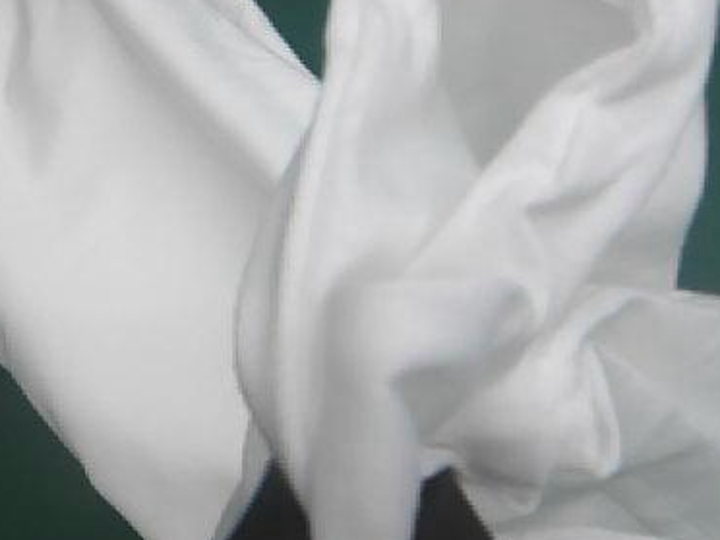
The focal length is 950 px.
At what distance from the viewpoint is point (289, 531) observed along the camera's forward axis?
0.097 metres

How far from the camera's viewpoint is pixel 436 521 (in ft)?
0.326

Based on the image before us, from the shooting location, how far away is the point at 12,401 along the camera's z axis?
0.354 metres

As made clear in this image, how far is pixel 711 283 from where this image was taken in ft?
0.945

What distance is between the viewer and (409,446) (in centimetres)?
10.6
